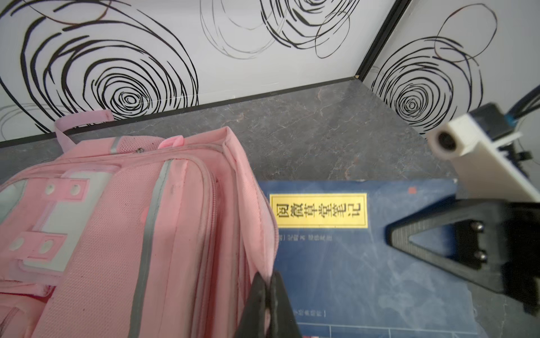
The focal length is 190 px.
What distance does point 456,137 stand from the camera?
14.7 centimetres

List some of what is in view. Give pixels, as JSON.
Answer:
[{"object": "lifted lip", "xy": [254, 206]}]

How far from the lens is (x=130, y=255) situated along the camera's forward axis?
0.171 meters

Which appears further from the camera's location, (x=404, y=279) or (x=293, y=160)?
(x=293, y=160)

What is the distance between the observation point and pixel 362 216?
15.5 cm

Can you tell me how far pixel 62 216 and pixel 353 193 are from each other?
31.7cm

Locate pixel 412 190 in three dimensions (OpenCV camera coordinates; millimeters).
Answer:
(120, 14, 157)

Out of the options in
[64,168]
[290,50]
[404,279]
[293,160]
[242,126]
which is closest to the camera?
[404,279]

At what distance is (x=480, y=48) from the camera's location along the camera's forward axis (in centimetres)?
47.1

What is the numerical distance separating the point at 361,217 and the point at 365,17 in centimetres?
65.4

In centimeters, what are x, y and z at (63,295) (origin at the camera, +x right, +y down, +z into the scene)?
(-18.0, 10.1, 16.5)

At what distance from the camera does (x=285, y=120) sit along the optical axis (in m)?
0.498

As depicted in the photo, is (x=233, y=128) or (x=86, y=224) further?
(x=233, y=128)

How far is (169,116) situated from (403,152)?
1.998 ft

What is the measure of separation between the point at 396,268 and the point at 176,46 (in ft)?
1.614

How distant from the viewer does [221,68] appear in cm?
46.5

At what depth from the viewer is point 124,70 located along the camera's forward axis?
0.377m

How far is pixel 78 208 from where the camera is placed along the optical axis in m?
0.218
